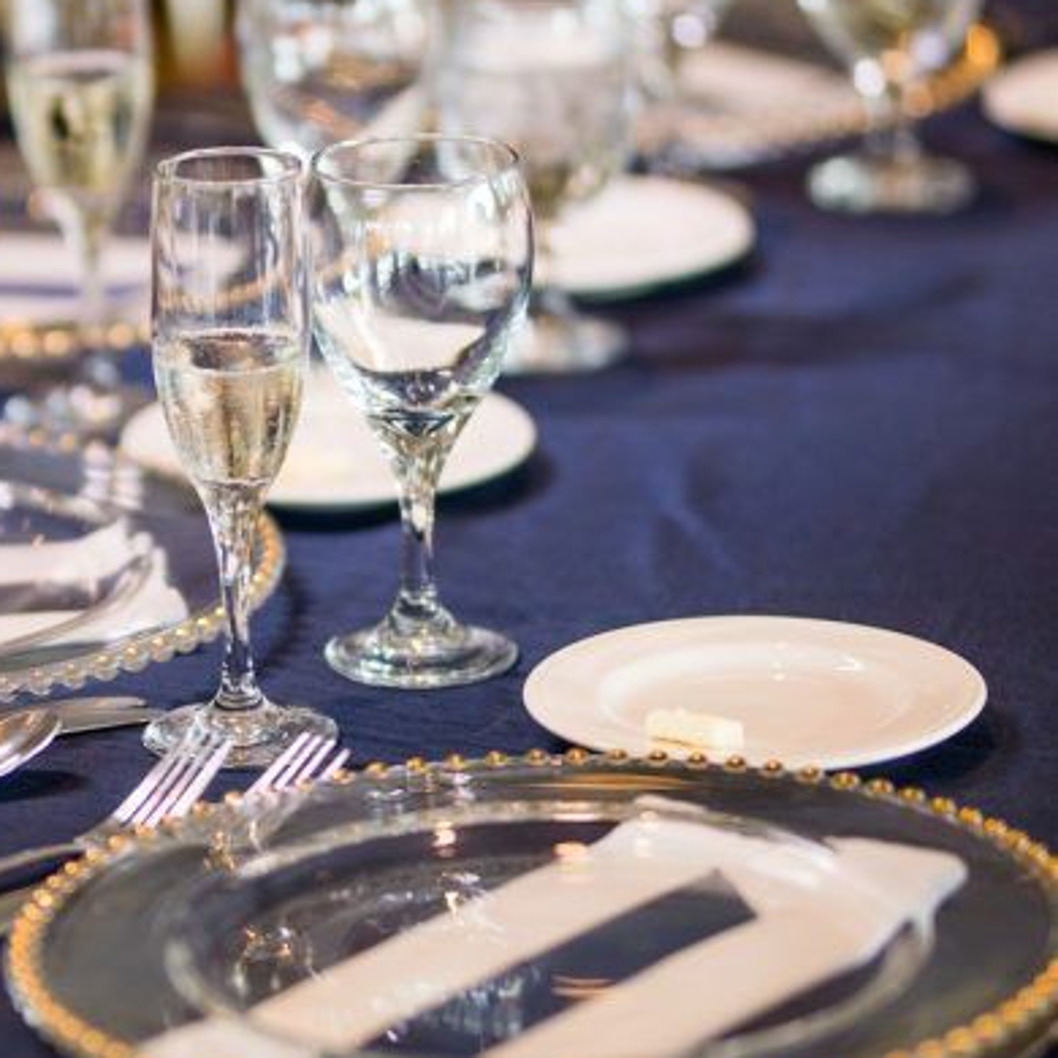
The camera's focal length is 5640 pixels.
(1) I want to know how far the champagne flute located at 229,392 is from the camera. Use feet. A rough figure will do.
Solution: 6ft
